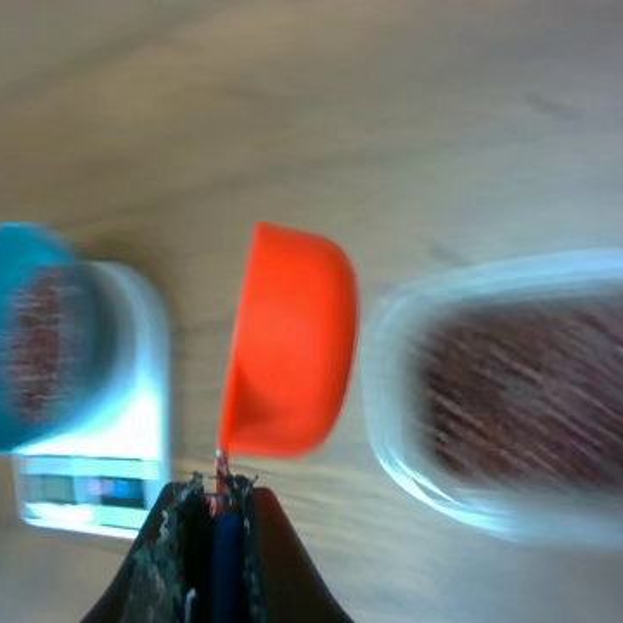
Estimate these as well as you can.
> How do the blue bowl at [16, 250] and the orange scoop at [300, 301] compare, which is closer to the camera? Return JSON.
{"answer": "orange scoop"}
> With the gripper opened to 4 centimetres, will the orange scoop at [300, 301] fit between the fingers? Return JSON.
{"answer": true}
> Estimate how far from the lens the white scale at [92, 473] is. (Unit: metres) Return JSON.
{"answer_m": 0.451}
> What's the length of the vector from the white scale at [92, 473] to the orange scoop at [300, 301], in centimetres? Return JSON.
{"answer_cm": 37.4}
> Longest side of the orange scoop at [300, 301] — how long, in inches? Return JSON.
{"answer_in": 2.1}
